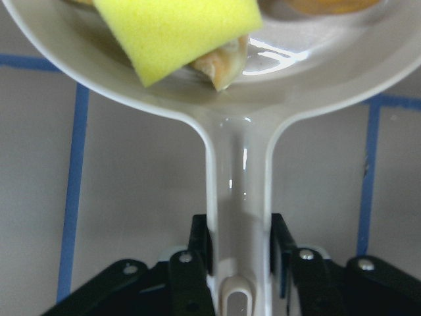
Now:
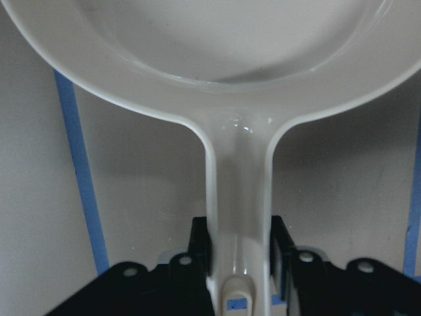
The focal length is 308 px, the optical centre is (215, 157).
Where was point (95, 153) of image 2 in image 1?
[86, 207]
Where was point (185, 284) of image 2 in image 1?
on the gripper
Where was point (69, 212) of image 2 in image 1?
[47, 258]
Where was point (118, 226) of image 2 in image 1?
[88, 278]
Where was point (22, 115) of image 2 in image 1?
[36, 165]
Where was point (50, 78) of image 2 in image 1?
[68, 141]
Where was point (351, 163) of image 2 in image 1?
hidden
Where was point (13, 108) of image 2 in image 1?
[31, 158]
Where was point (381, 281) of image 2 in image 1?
on the gripper
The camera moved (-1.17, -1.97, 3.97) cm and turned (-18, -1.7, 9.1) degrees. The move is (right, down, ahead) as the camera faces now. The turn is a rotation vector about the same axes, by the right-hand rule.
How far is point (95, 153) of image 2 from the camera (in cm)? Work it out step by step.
Same point in image 1: (86, 207)
Lens distortion: small
Corrected for the turn = (86, 207) rotated by (18, 1.7, -9.1) degrees = (100, 129)
Shift in y = 129 - 153 = -24 px
Pixels from centre = 129 - 157 = -28 px
Depth = (focal length · move down - pixels from centre · move ahead) / shift = (308 · (-1.97) - (-28) · 3.97) / (-24) = (-606.76 - (-111.16)) / (-24) = -495.6 / (-24) = 20.7 cm
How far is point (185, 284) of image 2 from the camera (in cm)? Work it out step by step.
Same point in image 1: it moves with the camera, so can't triangulate
Depth by eye ≈ 8.7 cm
